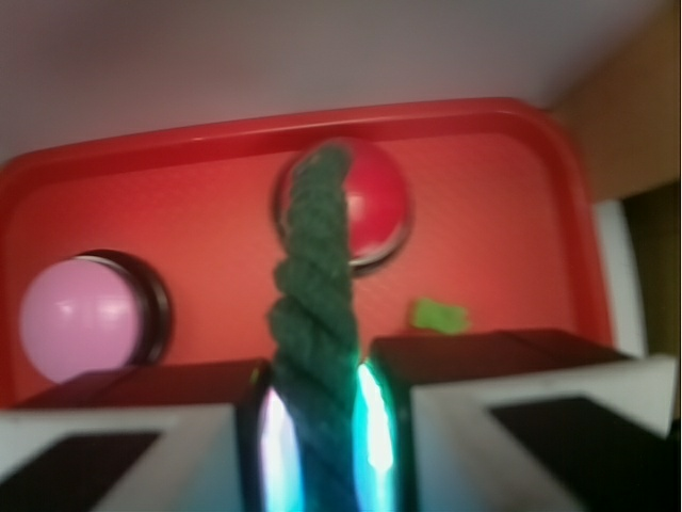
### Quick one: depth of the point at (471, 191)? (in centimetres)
22.9 centimetres

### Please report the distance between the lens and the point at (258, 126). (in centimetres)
21.4 centimetres

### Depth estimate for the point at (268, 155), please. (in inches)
8.9 inches

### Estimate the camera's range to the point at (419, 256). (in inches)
8.8 inches

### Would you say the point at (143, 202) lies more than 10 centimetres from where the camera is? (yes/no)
yes

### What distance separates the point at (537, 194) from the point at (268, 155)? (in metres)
0.181 metres

